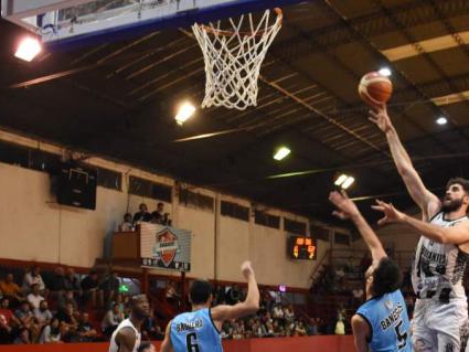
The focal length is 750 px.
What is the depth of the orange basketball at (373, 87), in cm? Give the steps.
Endpoints: (375, 71), (375, 107)
True size ≈ 26.1 cm
Size in the image = 107 − 71 = 36 px
Distance from the camera = focal length × true size ÷ size in the image = 750 × 26.1 ÷ 36 = 543.8 cm
